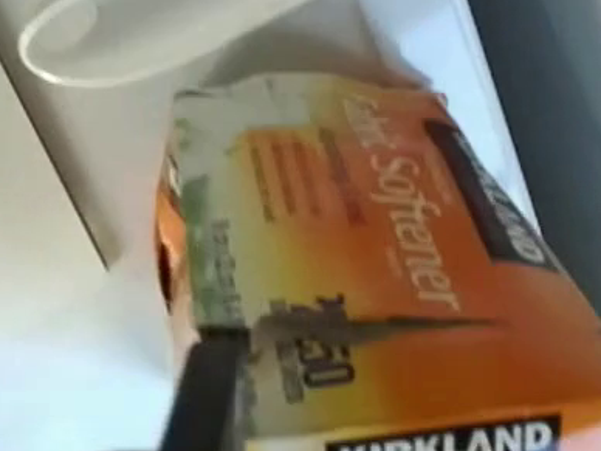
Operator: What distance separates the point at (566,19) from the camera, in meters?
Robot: 0.459 meters
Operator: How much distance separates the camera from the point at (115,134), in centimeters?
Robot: 39.6 centimeters
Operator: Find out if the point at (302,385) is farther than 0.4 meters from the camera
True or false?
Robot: false
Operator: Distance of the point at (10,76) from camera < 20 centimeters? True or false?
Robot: false
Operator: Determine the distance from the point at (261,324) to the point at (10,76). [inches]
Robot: 6.1 inches
